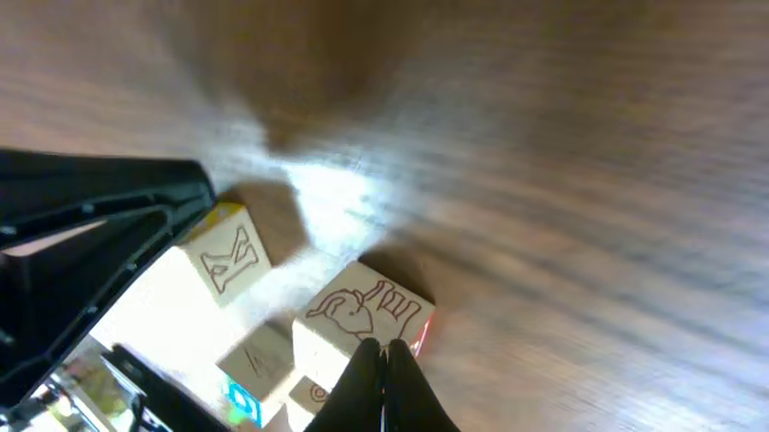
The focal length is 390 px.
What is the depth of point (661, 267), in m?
0.08
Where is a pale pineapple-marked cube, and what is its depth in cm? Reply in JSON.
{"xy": [222, 247], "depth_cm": 14.1}
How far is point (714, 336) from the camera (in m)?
0.08
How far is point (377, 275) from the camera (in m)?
0.12
